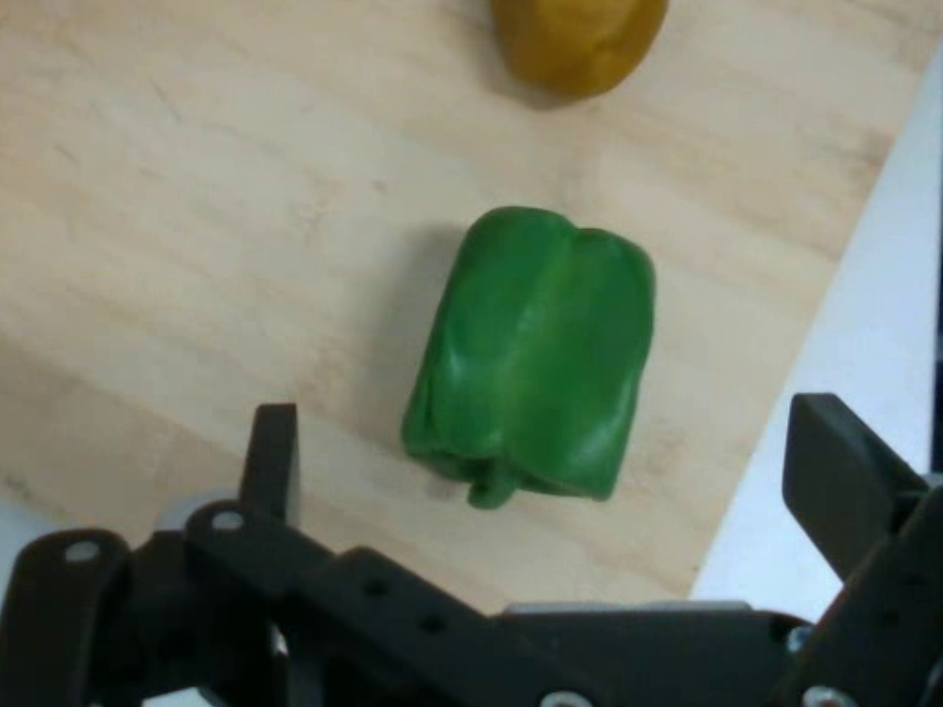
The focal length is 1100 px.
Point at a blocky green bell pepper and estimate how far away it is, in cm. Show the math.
Location: (530, 353)
Edges: (492, 508), (578, 227)
Size in pixels = sqrt((578 - 492)**2 + (508 - 227)**2) = 294 px
Real size ~ 8.7 cm
Depth = focal length * real size / size in pixels = 1100 * 8.7 / 294 = 32.6 cm
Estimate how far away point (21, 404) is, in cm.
36.0
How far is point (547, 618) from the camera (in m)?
0.117
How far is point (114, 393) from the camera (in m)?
0.360
